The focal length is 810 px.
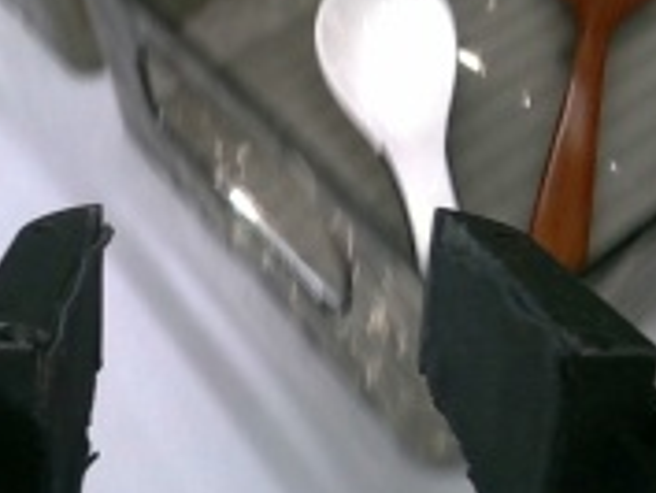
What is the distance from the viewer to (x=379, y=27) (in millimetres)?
256

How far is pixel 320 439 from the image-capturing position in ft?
0.662

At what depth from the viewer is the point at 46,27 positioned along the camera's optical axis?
0.261 metres

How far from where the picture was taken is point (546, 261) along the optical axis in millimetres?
90

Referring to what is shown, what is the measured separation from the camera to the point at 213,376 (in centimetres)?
21.1

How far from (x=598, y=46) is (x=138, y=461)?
0.606ft

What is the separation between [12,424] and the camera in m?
0.065

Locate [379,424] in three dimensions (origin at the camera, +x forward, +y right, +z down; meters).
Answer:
(0.204, 0.012, 0.043)

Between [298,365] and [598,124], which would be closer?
[298,365]

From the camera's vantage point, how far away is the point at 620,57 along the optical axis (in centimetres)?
27.3

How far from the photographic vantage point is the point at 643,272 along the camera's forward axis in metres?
0.161

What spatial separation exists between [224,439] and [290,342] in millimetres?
31

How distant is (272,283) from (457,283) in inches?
4.88

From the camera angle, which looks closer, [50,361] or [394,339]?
[50,361]

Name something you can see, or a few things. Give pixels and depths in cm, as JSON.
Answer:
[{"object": "red-brown spoon", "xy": [594, 24], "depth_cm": 26.7}, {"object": "white spoon", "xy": [398, 72], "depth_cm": 25.1}]

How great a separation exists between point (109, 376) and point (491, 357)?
147 mm

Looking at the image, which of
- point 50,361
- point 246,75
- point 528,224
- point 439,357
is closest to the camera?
point 50,361

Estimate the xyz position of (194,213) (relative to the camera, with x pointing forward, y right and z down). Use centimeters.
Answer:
(24.0, -4.1, -1.0)
